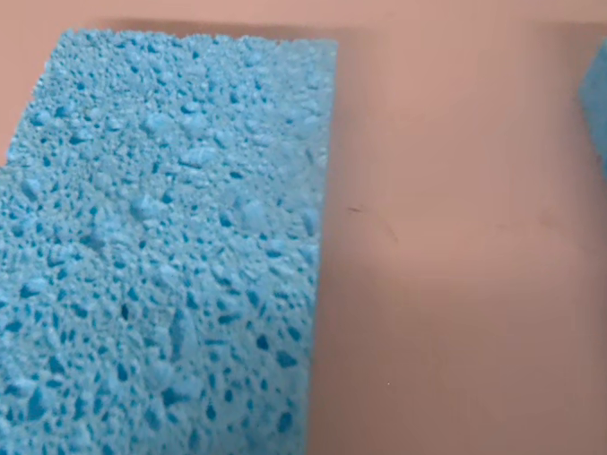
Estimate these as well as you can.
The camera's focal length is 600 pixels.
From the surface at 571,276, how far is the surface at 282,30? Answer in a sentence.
The straight-line distance between the surface at 571,276 and the surface at 282,30 is 9.8 cm.
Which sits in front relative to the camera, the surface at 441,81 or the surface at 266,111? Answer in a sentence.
Looking at the surface at 441,81 and the surface at 266,111, what sits nearer the lens is the surface at 266,111.
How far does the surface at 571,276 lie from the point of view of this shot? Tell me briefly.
The camera depth at the surface at 571,276 is 13.9 cm.
